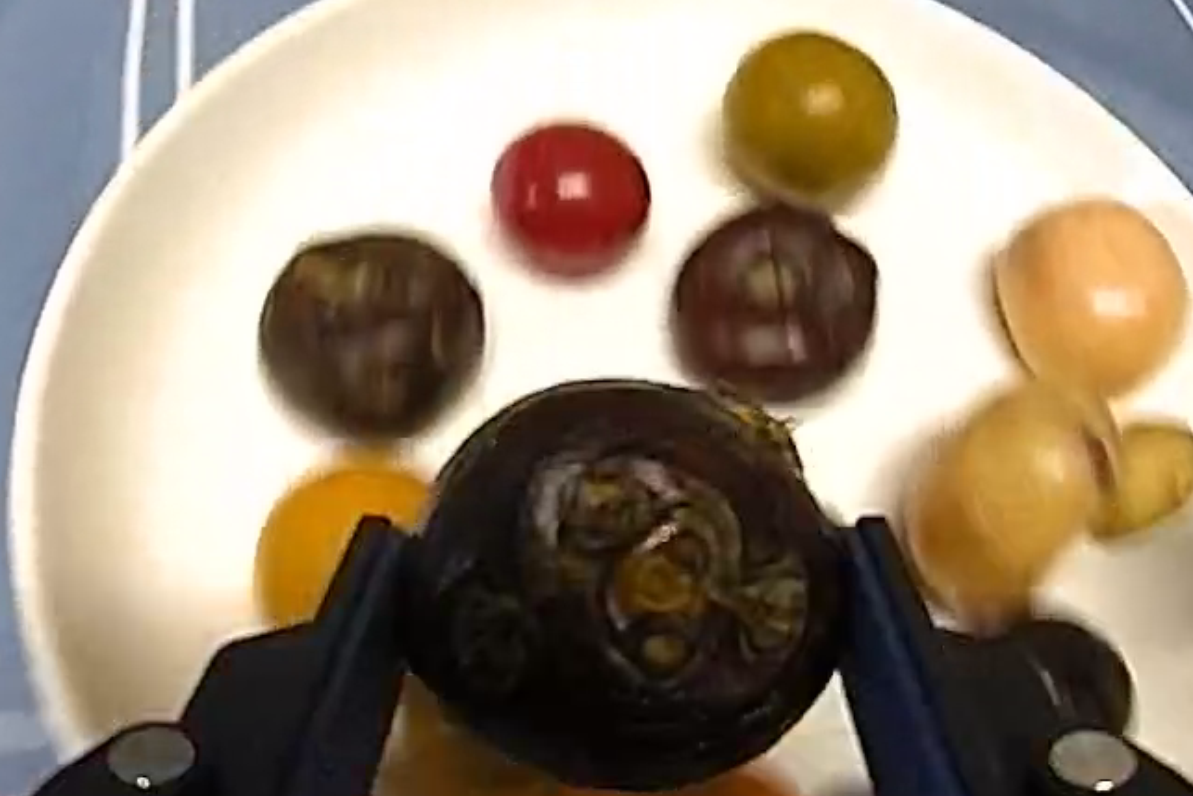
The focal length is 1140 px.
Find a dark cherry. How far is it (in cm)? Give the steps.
Location: (778, 290)
Opposite edges: (679, 269), (870, 335)
Apparent span = √((870 − 679)² + (335 − 269)²) = 202 px
Physical span ≈ 4.1 cm
Distance = focal length × physical span / apparent span = 1140 × 4.1 / 202 = 23.1 cm
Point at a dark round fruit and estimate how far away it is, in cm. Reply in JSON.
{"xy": [622, 600], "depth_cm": 10.4}
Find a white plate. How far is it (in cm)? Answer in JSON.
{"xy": [375, 106], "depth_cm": 24.3}
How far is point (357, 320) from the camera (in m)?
0.20
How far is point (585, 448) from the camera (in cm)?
11.1
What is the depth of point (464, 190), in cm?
24.6
